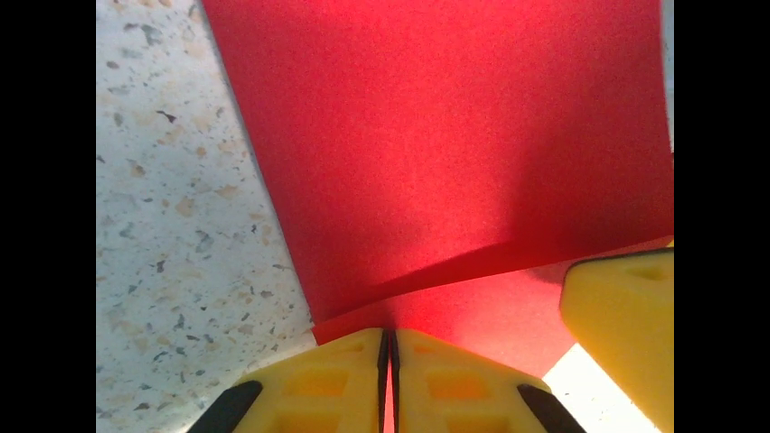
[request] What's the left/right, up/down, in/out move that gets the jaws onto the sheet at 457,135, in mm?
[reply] In the end effector's own frame, reaching the sheet at 457,135 takes a move of 16 mm to the right, 52 mm up and 17 mm forward.
